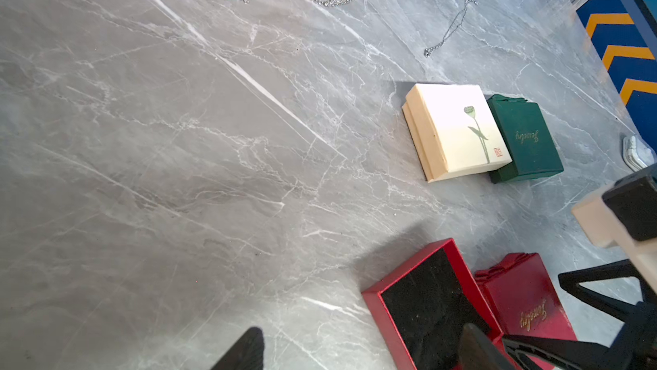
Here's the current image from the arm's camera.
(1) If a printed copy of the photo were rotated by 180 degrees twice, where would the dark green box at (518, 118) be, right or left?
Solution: right
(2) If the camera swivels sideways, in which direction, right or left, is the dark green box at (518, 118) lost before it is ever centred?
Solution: left
